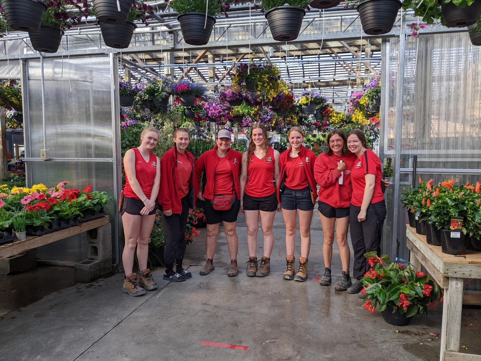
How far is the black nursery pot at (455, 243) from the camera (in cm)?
237.1
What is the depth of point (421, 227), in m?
2.879
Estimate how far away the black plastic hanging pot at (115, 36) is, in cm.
353.5
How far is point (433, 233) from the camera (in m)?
2.564
